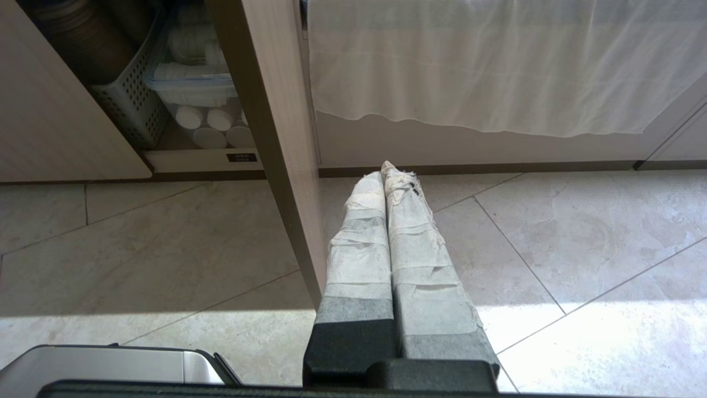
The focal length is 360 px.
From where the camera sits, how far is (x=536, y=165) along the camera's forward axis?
95.5cm

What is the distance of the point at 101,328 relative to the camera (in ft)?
2.473

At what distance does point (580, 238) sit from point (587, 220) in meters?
0.063

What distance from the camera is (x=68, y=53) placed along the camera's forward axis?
0.717m

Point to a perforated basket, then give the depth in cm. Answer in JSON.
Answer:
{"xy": [130, 99], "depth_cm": 81.2}

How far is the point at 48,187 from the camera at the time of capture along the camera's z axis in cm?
95.9

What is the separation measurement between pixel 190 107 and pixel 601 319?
3.379ft

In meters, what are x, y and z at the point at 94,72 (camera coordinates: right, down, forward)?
(-0.561, -0.275, 0.756)

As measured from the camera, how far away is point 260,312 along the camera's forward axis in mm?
768

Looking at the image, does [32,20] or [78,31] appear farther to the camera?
[78,31]

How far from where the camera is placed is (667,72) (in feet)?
2.307

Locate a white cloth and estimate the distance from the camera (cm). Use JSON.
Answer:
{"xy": [496, 67], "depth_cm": 66.6}

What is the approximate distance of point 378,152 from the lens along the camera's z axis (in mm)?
895

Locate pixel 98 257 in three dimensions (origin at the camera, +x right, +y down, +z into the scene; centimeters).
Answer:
(-62.0, 14.0, 84.7)

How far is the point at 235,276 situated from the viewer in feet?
2.681

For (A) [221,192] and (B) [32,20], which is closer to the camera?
(B) [32,20]

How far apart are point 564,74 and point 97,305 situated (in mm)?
1096

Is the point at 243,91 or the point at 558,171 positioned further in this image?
the point at 558,171

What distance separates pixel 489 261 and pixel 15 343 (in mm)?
1050
